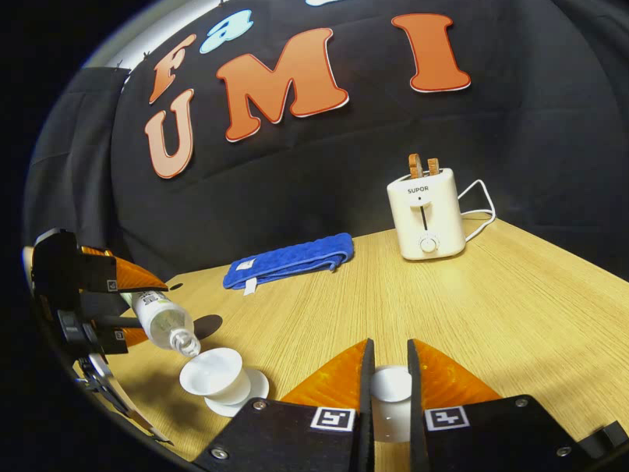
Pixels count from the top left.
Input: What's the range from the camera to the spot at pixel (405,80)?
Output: Around 47.8 cm.
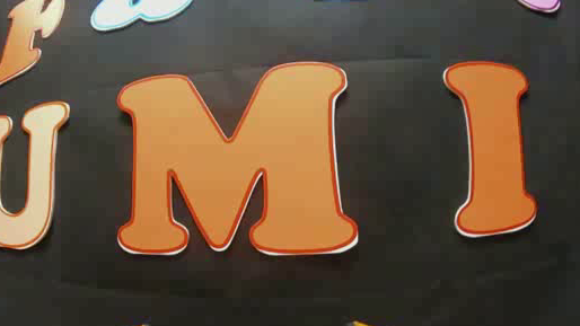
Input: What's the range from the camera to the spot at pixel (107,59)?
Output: Around 57.3 cm.
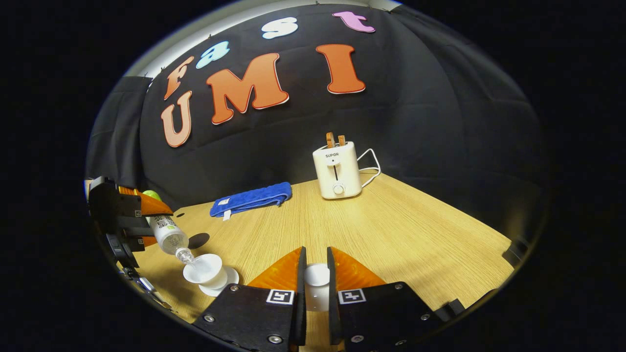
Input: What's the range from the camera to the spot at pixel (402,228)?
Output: Around 24.8 cm.
